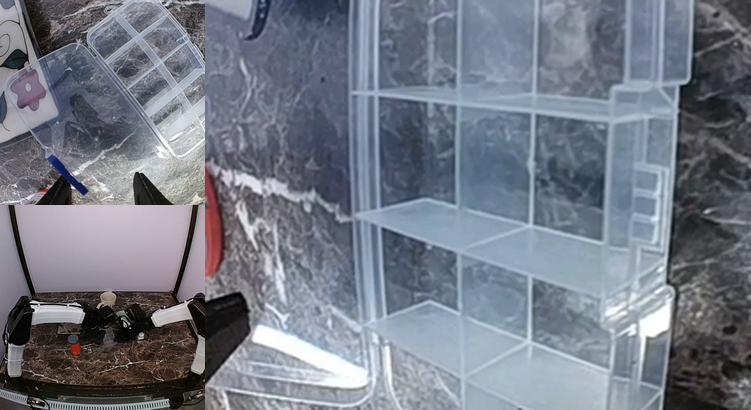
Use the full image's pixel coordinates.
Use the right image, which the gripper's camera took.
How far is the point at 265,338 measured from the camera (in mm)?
221

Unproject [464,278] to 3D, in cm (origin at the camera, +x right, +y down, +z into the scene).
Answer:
(-0.3, 1.5, 12.7)

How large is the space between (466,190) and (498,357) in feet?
0.114

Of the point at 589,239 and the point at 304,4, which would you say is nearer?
the point at 589,239

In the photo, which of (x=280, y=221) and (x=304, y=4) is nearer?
(x=304, y=4)

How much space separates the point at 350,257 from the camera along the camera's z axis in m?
0.165

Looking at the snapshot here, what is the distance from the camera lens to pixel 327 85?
0.523ft

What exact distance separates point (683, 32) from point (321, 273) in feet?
0.428

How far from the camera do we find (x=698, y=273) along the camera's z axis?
94 mm

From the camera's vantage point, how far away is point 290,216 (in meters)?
0.187

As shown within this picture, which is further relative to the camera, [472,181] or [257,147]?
[257,147]

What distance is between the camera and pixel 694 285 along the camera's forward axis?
9.5 centimetres

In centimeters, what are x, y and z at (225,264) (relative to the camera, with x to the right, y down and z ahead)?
(-10.6, 2.6, 23.8)

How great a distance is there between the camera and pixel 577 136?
0.104 metres

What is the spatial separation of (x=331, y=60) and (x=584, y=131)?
0.271 feet

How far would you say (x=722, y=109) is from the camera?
0.086 m

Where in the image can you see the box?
[515, 99]

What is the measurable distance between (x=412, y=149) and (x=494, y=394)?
55 millimetres
